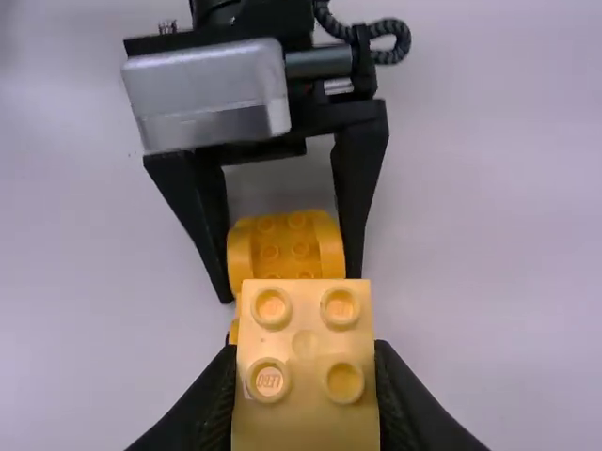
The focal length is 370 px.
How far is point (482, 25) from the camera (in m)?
0.291
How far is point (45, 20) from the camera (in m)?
0.313
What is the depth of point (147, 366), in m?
0.182
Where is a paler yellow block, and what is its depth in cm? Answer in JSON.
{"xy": [306, 381], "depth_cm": 8.1}
